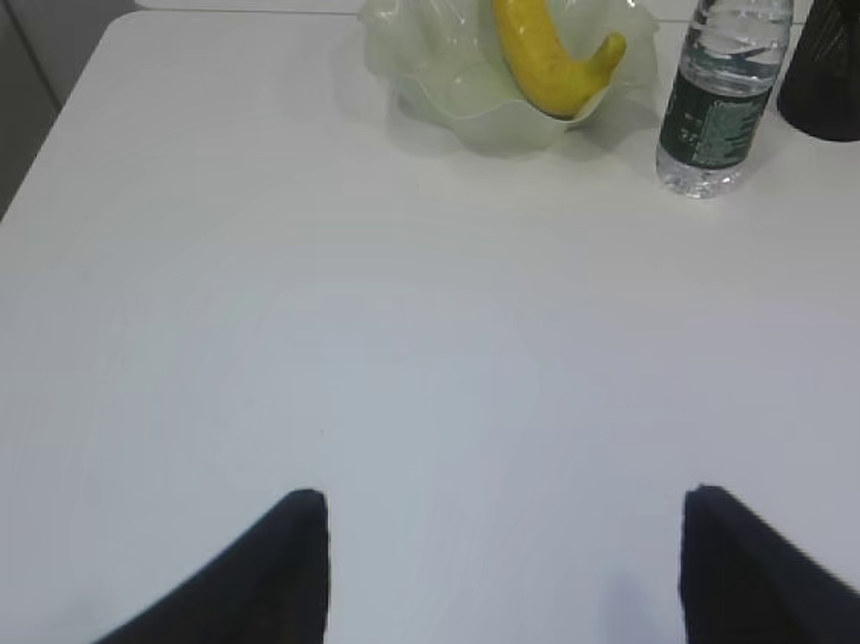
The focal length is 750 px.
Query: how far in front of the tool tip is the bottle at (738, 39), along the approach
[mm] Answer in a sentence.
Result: Ignoring sideways offset, the bottle at (738, 39) is ahead of the fingertips along the approach axis by 369 mm.
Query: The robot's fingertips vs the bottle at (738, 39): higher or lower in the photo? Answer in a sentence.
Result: The robot's fingertips are lower in the photo.
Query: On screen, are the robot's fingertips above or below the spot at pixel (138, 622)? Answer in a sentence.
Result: In the 2D image, the robot's fingertips are above the spot at pixel (138, 622).
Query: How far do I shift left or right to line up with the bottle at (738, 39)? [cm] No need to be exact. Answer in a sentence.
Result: The left/right gap between the gripper fingers and the bottle at (738, 39) measures 14 cm to the right.
